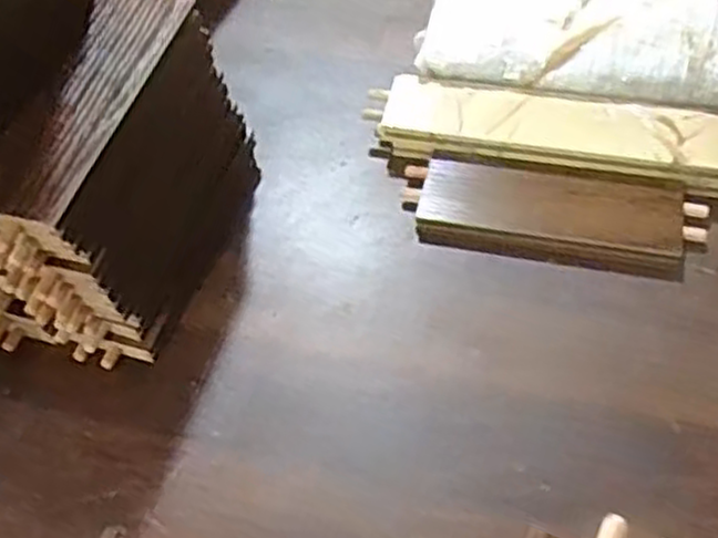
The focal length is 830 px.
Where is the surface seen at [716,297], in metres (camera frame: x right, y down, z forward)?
(0.229, 0.018, 0.529)

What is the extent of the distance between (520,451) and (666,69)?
28.6 centimetres

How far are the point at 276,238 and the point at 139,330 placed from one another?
0.389ft

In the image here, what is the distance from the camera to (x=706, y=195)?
0.564 metres

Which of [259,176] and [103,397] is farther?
[259,176]

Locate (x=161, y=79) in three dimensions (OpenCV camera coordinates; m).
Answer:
(-0.113, -0.109, 0.476)

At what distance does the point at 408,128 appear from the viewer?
0.590m

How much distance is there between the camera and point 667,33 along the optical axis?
0.575 meters

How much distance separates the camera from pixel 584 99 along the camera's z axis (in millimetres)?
590

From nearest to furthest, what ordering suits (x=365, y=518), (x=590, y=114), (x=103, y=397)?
(x=365, y=518) → (x=103, y=397) → (x=590, y=114)

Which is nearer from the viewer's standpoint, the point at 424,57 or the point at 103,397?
the point at 103,397

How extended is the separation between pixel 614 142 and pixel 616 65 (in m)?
0.055

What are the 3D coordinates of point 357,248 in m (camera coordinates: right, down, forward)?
(-0.001, -0.014, 0.573)

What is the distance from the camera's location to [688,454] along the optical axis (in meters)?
0.478

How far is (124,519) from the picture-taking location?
481 mm

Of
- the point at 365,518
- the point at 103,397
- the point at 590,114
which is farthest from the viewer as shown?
the point at 590,114

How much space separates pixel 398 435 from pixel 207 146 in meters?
0.221

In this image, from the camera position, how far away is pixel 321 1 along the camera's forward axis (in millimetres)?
707

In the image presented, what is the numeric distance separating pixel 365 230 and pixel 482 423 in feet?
0.535

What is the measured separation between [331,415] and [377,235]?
5.43 inches

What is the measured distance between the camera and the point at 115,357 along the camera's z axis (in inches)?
20.89

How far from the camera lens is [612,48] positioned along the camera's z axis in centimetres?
57.8
